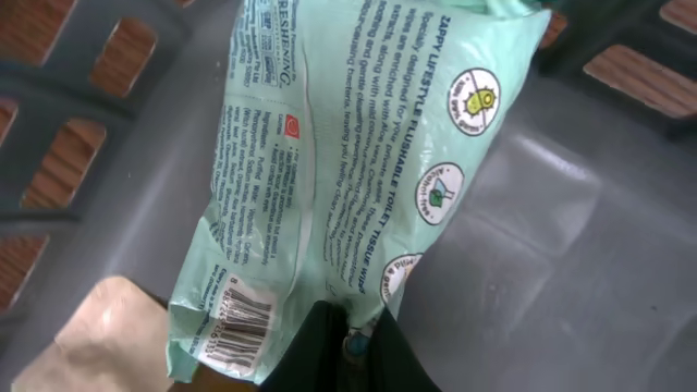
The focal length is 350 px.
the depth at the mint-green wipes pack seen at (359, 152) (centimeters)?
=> 7.6
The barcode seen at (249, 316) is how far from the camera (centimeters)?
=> 9.4
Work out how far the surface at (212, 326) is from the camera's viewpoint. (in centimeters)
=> 9.6
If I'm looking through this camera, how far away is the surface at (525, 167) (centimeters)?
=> 10.5
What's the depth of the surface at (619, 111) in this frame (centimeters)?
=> 9.1
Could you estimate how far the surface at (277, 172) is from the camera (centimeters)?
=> 8.6
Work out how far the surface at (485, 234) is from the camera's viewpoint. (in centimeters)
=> 10.7
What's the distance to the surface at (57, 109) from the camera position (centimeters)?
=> 8.6
